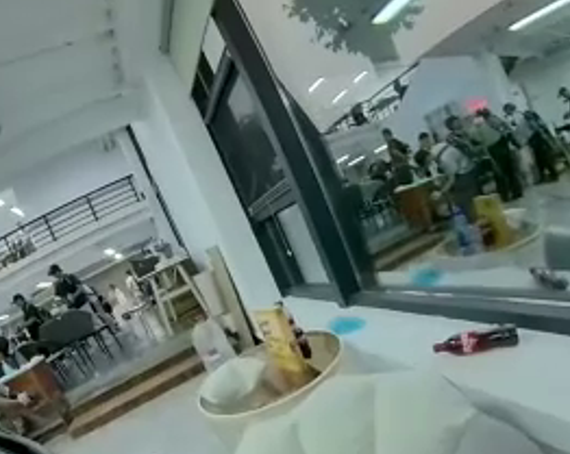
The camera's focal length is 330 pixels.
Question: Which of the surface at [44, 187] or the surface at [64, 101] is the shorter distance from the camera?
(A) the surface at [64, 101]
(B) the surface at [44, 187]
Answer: (A)

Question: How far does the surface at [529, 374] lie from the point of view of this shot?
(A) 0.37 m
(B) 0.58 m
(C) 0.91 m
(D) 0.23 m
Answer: (B)

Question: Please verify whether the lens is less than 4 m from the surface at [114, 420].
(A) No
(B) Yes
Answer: (B)

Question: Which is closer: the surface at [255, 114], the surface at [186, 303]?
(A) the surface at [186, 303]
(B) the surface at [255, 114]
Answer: (B)

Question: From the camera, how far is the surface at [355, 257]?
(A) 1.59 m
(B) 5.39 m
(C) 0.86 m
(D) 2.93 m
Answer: (A)

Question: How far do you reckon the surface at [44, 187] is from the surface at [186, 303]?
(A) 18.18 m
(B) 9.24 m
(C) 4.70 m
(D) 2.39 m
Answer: (C)

